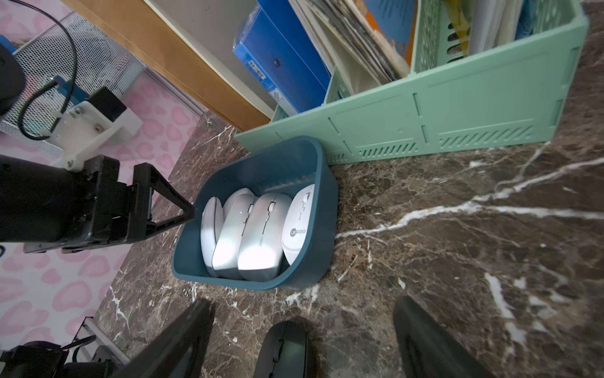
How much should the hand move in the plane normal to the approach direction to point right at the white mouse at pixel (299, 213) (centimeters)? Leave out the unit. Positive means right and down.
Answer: [-0.3, 4.4]
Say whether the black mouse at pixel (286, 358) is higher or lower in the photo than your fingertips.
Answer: lower
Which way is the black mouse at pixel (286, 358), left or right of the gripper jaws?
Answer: left
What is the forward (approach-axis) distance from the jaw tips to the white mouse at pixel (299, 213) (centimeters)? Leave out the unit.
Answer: 14.4
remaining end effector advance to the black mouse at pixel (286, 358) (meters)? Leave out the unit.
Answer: 0.042
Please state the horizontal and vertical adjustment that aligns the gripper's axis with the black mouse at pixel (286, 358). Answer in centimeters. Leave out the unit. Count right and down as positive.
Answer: [-1.3, 11.9]
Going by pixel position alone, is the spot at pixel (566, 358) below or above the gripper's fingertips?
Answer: below
